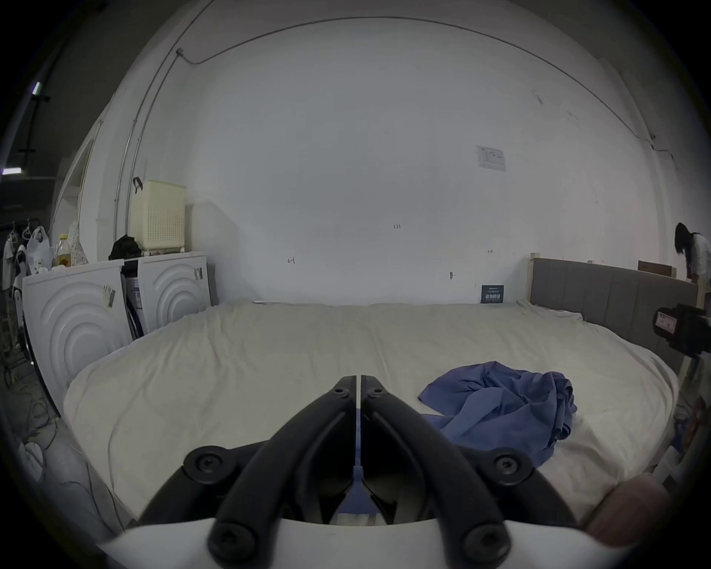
**Guess how far the spot at pixel column 524, row 213 is from the lens. (Unit: inches)**
42.9

**i need the depth for the spot at pixel column 490, row 137
(Unit: inches)**
40.3

**Is the camera closer to the spot at pixel column 269, row 350 than to the spot at pixel column 404, row 374? Return a boolean.**
False

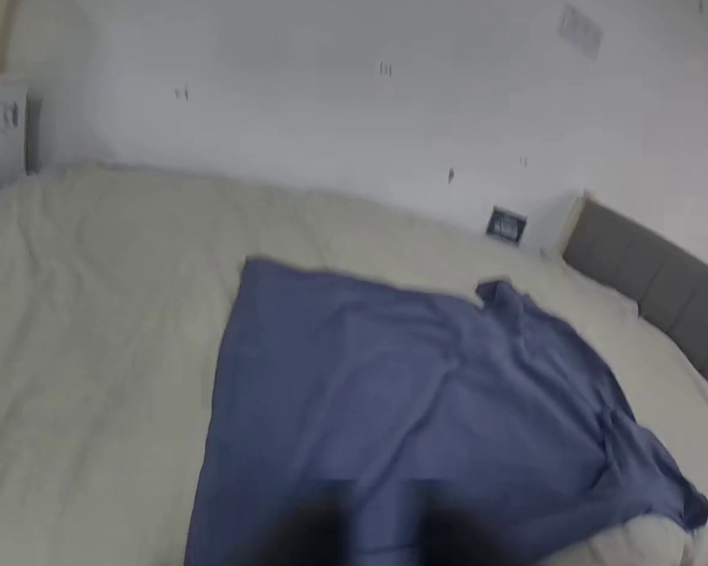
**Guess how far the spot at pixel column 295, row 554 is from the lens. (Unit: inches)**
2.4

**i need the depth for the spot at pixel column 488, row 297
(Unit: inches)**
24.7

**Is the camera closer to the spot at pixel column 516, row 312 than to the spot at pixel column 200, row 353? Return a boolean.**
False

